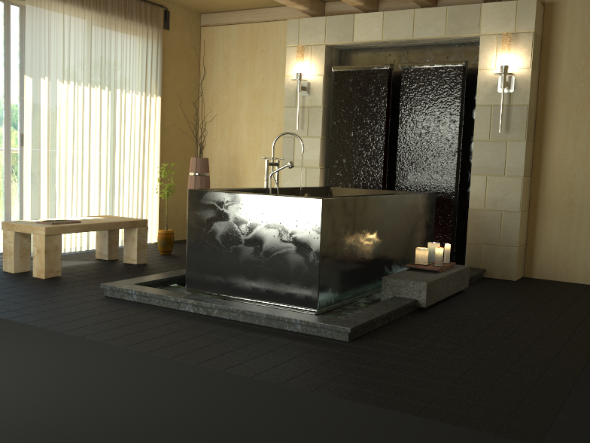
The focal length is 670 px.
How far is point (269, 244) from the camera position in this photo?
433 centimetres

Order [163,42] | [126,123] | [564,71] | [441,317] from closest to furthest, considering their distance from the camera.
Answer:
[441,317], [564,71], [126,123], [163,42]

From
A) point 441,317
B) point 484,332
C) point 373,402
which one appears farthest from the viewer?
point 441,317

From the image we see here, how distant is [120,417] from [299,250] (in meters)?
1.96

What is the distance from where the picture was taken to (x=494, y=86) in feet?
19.3

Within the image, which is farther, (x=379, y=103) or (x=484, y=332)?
(x=379, y=103)

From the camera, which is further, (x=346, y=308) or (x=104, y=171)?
(x=104, y=171)

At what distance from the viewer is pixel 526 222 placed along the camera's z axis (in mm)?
6066

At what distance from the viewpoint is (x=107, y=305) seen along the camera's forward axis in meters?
4.29

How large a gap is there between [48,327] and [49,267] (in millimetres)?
1543

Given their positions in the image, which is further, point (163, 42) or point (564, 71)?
point (163, 42)

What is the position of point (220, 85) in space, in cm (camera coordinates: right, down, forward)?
(-87, -158, 781)

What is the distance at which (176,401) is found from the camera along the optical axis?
2.64 meters

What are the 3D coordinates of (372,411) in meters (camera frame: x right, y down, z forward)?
(0.31, 0.75, 2.62)

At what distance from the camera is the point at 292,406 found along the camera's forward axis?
264 centimetres

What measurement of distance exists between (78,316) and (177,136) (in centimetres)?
402

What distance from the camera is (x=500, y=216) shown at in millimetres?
5915

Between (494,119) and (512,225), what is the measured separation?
3.13 feet

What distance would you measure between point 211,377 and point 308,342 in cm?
78

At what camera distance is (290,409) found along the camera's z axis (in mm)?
2609

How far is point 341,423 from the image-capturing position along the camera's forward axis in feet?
8.17

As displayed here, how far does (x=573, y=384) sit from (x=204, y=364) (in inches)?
67.5

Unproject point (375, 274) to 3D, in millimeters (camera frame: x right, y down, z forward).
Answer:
(598, 392, 4917)
